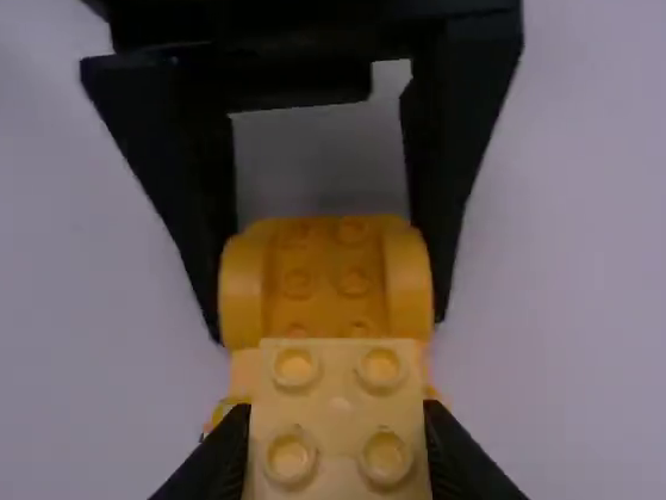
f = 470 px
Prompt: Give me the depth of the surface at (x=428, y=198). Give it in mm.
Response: Approx. 128 millimetres.

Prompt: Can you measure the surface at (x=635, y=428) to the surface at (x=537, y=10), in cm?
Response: Approx. 19.5 centimetres.

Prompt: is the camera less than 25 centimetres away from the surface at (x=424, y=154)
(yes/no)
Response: Yes.

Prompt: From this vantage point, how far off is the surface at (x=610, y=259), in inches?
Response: Approx. 6.2 inches.

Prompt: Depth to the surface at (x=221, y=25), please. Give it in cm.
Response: Approx. 10.9 centimetres.

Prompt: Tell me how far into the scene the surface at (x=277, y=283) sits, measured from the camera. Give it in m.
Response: Approx. 0.135 metres.

